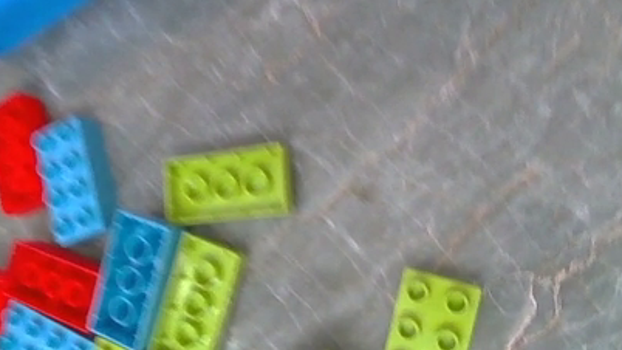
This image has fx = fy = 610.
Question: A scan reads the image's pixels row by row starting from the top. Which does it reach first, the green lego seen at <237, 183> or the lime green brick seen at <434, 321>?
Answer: The green lego.

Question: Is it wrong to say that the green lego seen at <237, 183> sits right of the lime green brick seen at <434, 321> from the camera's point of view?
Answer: Yes.

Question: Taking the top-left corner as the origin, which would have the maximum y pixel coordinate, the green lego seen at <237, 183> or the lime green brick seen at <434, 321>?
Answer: The lime green brick.

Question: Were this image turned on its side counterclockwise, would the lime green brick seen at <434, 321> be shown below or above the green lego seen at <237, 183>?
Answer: Above.

